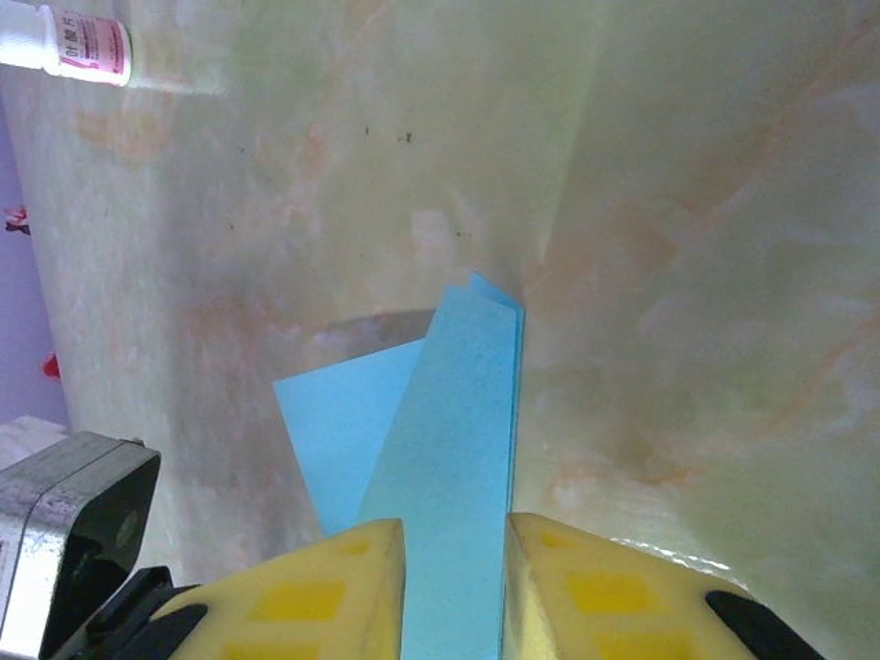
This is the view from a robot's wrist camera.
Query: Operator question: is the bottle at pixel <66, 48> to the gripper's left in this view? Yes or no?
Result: yes
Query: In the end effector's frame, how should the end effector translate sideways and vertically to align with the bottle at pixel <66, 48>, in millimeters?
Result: left by 173, then up by 88
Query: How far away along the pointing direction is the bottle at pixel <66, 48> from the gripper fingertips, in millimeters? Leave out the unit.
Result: 202
